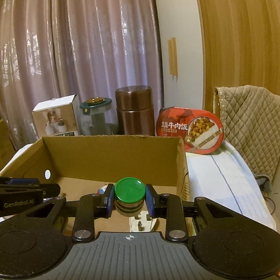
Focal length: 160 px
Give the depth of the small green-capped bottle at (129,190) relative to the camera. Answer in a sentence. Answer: Its depth is about 11.6 centimetres.
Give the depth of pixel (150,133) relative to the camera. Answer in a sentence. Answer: Its depth is about 48.1 centimetres.
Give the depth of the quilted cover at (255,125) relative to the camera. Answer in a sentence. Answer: Its depth is about 51.1 centimetres.
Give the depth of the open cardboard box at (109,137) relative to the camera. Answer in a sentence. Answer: Its depth is about 32.2 centimetres.
